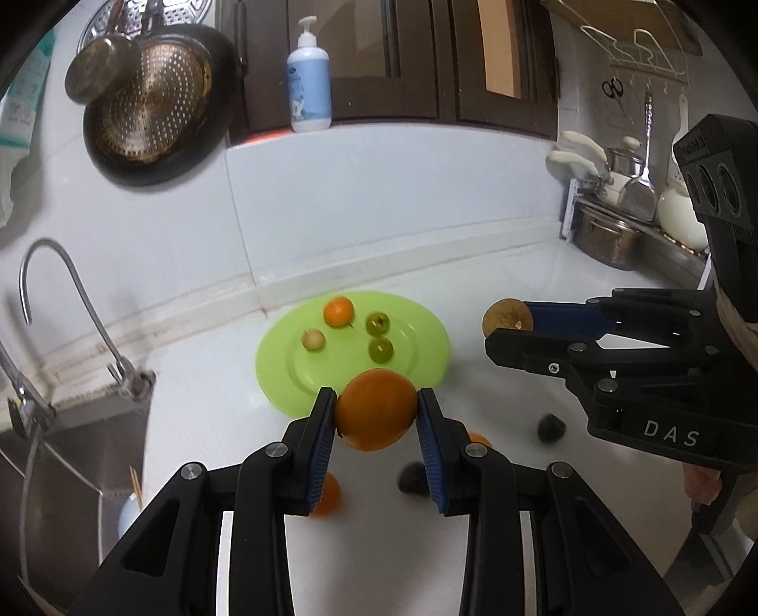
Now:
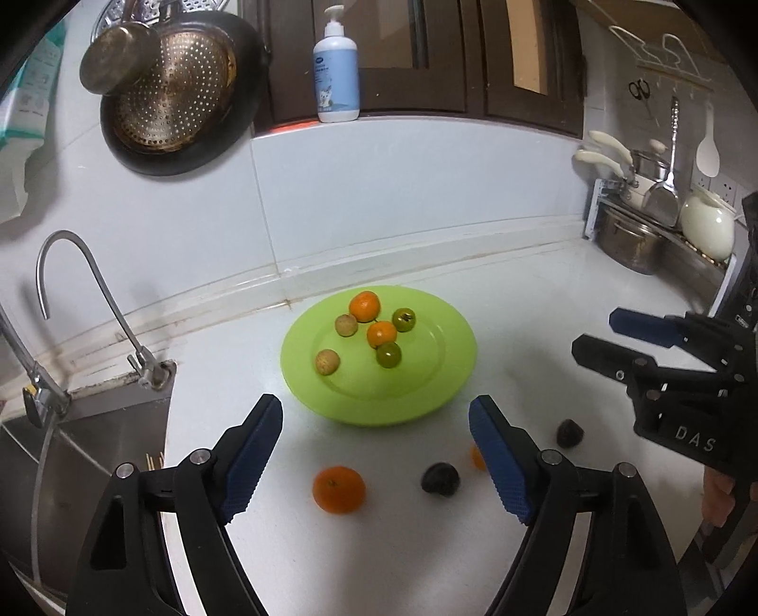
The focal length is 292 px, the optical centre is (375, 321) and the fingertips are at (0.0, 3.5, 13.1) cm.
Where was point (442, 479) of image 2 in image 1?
[418, 478]
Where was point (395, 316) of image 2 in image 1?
[369, 320]
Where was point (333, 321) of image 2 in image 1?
[308, 328]
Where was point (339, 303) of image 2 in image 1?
[313, 310]
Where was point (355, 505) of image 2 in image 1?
[330, 508]
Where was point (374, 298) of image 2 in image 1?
[347, 303]
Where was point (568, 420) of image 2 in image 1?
[549, 414]
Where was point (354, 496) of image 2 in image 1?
[329, 499]
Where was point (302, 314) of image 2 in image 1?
[278, 321]
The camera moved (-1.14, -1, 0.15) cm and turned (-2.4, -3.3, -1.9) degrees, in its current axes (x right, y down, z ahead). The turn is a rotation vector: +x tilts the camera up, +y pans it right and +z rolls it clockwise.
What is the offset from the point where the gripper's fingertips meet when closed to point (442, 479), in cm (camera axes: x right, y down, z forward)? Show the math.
Same point in image 1: (418, 478)
Lens distortion: too large to triangulate
Estimated depth ≈ 19.3 cm
Right of the camera ≈ 5.0 cm
Down from the camera ≈ 11.9 cm
Offset = (right, down, depth) - fingertips = (5.0, 11.9, 19.3) - (0.0, 3.5, 13.1) = (5.0, 8.4, 6.2) cm
Would closing now pinch that exact spot? no
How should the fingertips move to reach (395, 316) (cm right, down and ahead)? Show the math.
Same point in image 1: (369, 320)
Lens distortion: small
Corrected for the turn = (369, 320) rotated by (2.4, 3.3, 1.9) degrees = (386, 308)
Shift in x = 386 - 395 = -9 px, too small to triangulate
Estimated depth ≈ 34.3 cm
Right of the camera = (x - centre x) * depth / focal length = (395 - 375) * 34.3 / 292 = 2.3 cm
Down from the camera = (y - centre y) * depth / focal length = (316 - 321) * 34.3 / 292 = -0.6 cm
Offset = (right, down, depth) - fingertips = (2.3, -0.6, 34.3) - (0.0, 3.5, 13.1) = (2.3, -4.1, 21.2) cm
Would closing now pinch that exact spot? no
